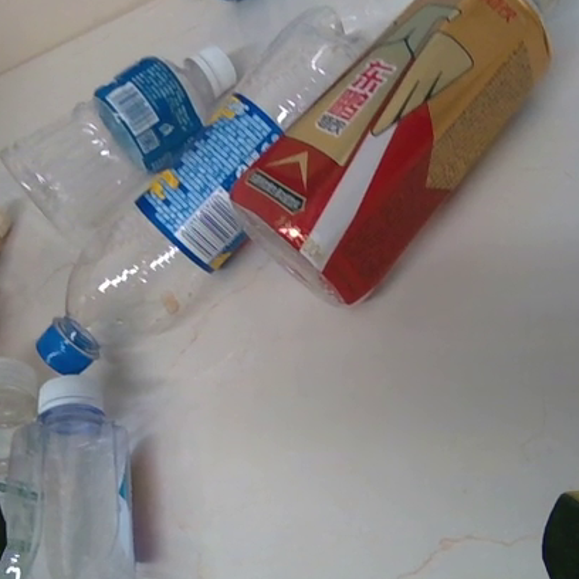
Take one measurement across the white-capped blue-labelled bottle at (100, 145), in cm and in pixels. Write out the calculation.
True size ~ 15.5 cm
Edge pixels: (35, 202), (213, 47)
Size in pixels = sqrt((213 - 35)**2 + (202 - 47)**2) = 236 px
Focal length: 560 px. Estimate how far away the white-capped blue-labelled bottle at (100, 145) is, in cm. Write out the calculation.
Depth = focal length * true size / size in pixels = 560 * 15.5 / 236 = 36.8 cm
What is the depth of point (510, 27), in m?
0.217
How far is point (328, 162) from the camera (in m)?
0.216
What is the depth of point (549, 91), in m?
0.255
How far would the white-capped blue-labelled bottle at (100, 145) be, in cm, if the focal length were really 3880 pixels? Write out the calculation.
Depth = focal length * true size / size in pixels = 3880 * 15.5 / 236 = 254.8 cm
